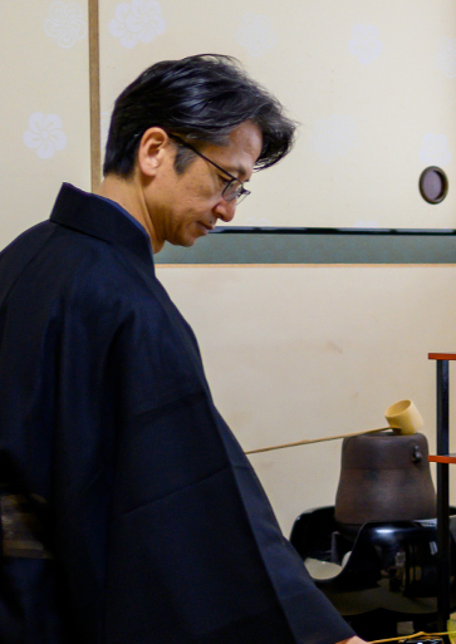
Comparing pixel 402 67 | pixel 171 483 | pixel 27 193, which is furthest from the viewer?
pixel 402 67

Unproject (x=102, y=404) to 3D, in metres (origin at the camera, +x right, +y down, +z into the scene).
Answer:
(-0.22, 0.15, 2.32)

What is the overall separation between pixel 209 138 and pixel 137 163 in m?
0.15

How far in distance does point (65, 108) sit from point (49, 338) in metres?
1.03

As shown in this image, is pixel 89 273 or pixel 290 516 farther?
pixel 290 516

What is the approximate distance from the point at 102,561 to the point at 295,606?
349 mm

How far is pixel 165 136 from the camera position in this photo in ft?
8.12

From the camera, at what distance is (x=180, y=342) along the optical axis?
2.35 metres

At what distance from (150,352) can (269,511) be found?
0.35 meters

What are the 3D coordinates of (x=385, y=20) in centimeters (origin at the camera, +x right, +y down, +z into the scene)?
(45, -86, 378)

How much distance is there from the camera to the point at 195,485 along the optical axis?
2261mm

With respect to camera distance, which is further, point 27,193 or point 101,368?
point 27,193

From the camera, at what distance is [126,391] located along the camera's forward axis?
2292mm

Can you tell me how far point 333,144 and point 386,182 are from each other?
8.3 inches

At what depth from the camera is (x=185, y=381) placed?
2.31m

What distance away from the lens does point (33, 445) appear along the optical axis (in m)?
2.33

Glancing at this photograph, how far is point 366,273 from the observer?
3.68 meters

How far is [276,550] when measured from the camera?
2.25 metres

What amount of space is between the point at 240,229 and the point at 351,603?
1038 millimetres

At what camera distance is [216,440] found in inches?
90.2

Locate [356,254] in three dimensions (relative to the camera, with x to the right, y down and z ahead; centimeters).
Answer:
(36, -19, 367)

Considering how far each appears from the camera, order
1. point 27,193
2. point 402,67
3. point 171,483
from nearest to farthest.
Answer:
point 171,483, point 27,193, point 402,67

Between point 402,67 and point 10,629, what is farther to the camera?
point 402,67
